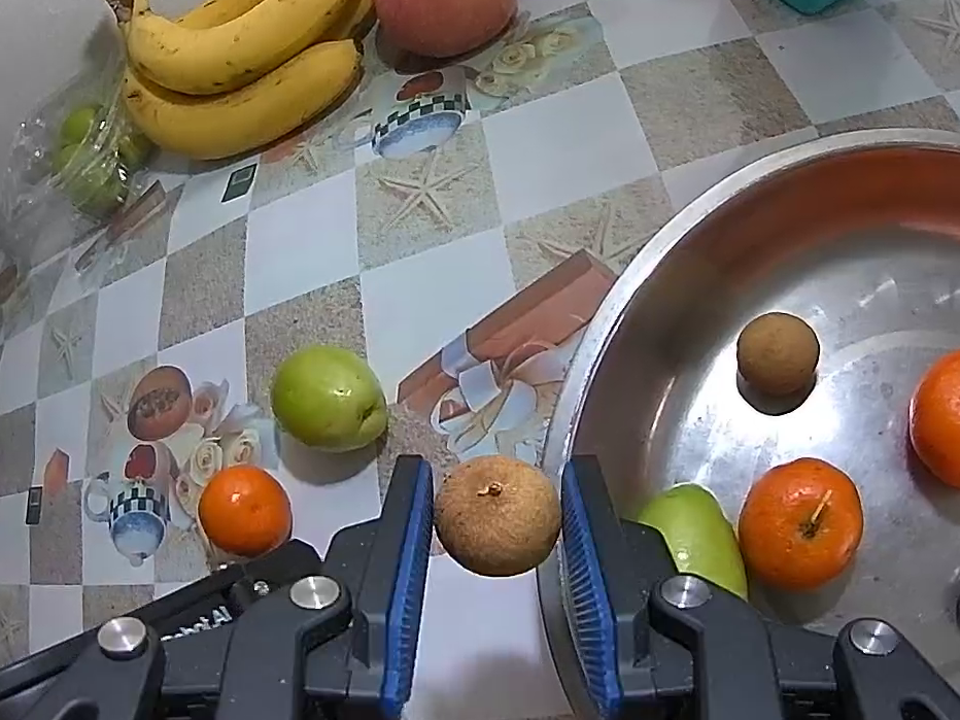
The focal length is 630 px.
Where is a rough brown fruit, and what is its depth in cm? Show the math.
Location: (499, 516)
Edge pixels: (498, 454), (498, 577)
Span in pixels = 577 - 454 = 123 px
Real span ≈ 2.4 cm
Depth = focal length × real span / span in pixels = 630 × 2.4 / 123 = 12.3 cm
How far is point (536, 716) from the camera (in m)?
0.176
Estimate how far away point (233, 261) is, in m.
0.309
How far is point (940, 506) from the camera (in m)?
0.154
